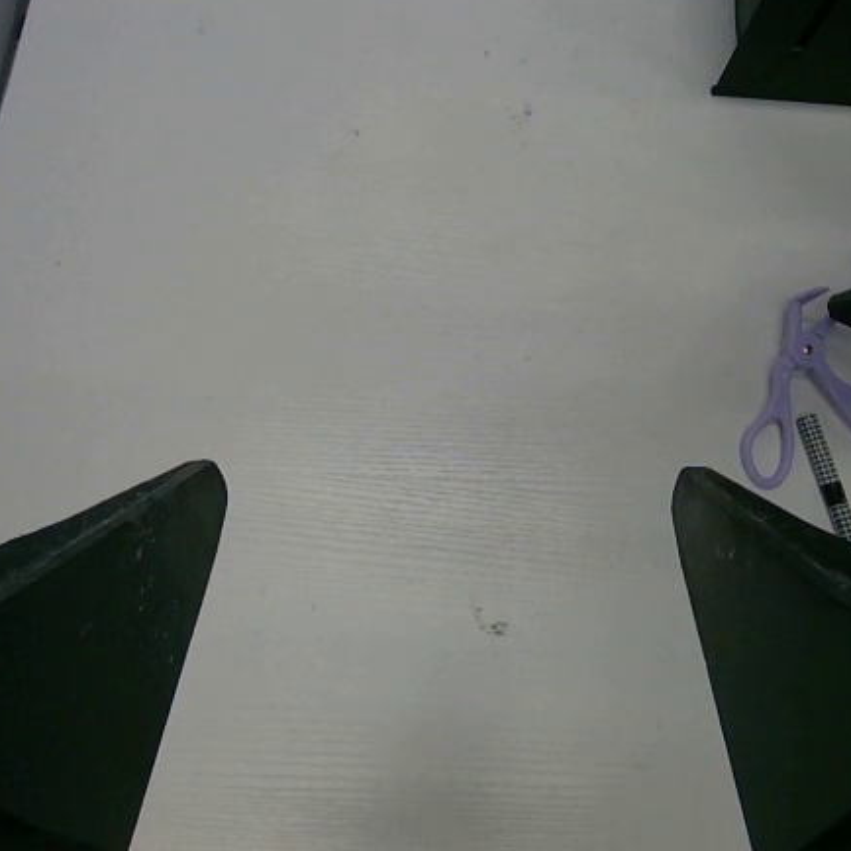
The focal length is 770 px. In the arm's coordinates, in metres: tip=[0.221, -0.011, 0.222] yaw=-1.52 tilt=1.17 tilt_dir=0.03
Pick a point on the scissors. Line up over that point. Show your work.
Scissors: pixel (804, 351)
Spot straight below the gripper: (442, 563)
Error right in the image: about 0.184 m
Error up in the image: about 0.108 m
Image right, in the arm's axes = (cos(yaw), sin(yaw)) = (cos(-1.52), sin(-1.52)) = (0.051, -0.999)
Image up, in the arm's axes = (-sin(yaw), cos(yaw)) = (0.999, 0.051)
Move = error right * image right + error up * image up = 0.184 * (0.051, -0.999) + 0.108 * (0.999, 0.051) = (0.117, -0.178) m
New position = tip + move = (0.221, -0.011) + (0.117, -0.178) = (0.338, -0.189) m
Distance to move = sqrt(0.117^2 + (-0.178)^2) = 0.213 m
Already lined up (within 0.02 m)? 0.213 >= 0.02, so no
